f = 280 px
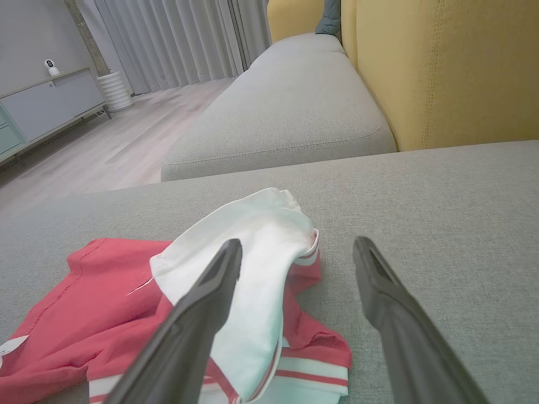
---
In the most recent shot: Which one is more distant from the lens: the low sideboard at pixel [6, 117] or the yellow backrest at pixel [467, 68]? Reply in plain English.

It would be the low sideboard.

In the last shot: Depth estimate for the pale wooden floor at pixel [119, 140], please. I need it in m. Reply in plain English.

Roughly 2.27 metres from the viewpoint.

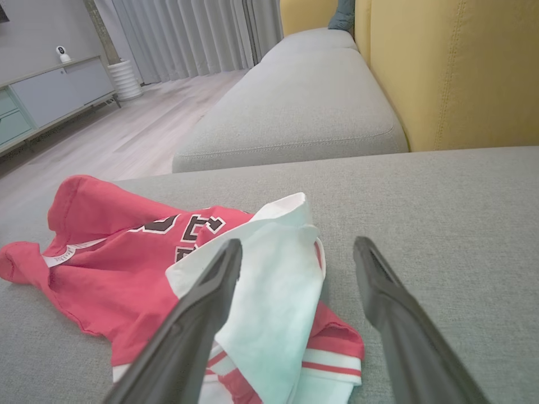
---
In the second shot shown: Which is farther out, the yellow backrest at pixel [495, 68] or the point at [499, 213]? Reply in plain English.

The yellow backrest at pixel [495, 68], it's more distant.

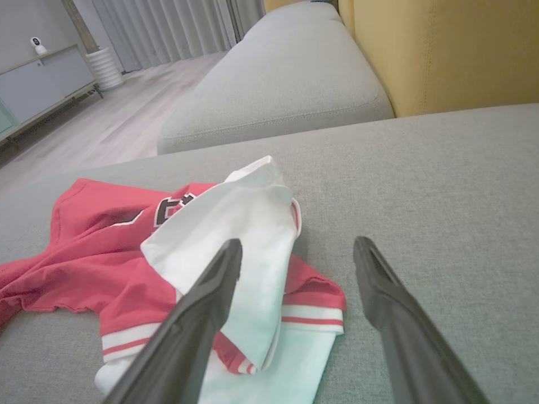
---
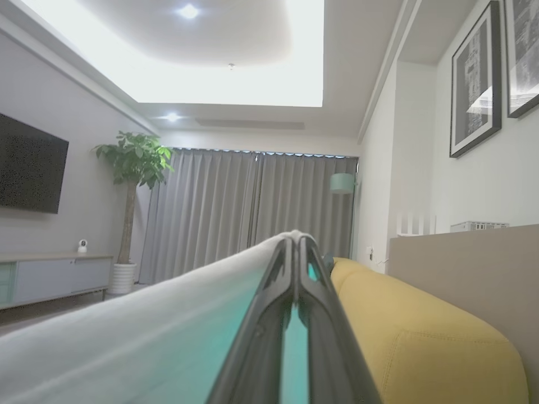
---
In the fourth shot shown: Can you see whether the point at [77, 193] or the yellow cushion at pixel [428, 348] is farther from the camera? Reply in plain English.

It's the point at [77, 193].

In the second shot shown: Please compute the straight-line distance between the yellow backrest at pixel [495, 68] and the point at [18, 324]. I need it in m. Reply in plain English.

Roughly 0.70 metres.

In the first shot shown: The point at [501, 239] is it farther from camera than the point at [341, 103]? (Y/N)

N

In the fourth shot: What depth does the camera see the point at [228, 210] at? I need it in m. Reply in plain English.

Its depth is about 4.14 metres.

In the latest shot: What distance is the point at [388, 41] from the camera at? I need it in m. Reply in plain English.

The depth is 2.19 metres.

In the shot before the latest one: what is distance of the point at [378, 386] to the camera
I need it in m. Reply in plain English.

Roughly 0.15 metres from the viewpoint.

